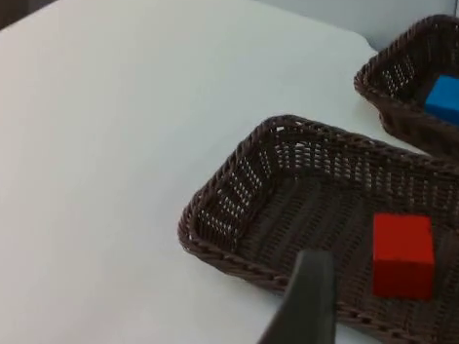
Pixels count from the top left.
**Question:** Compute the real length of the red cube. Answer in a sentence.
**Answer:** I'd say 7.0 cm.

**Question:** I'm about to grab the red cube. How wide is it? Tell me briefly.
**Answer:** 4.9 cm or so.

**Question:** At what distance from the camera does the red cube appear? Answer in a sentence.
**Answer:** The camera is 48.4 cm from the red cube.

